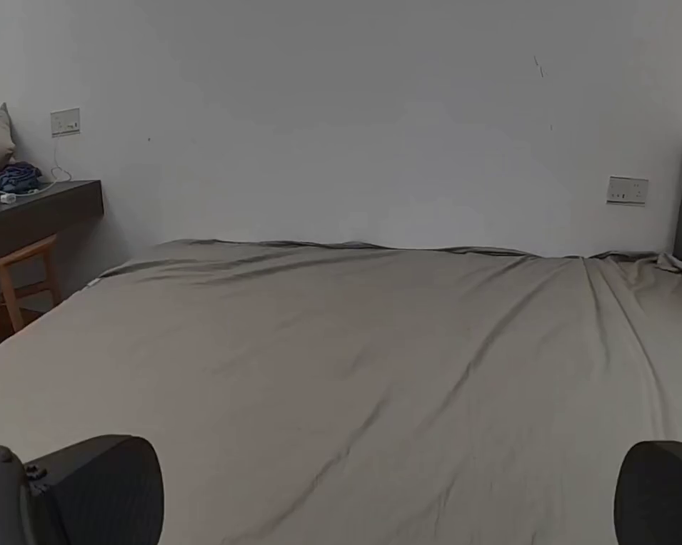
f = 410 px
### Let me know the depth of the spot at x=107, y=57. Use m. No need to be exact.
1.26 m

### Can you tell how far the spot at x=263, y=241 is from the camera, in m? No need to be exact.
1.44 m

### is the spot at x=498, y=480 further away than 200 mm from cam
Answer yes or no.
yes

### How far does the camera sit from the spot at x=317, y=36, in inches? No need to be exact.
46 in

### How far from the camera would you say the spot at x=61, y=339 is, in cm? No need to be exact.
78 cm

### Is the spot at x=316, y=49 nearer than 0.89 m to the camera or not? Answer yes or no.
no

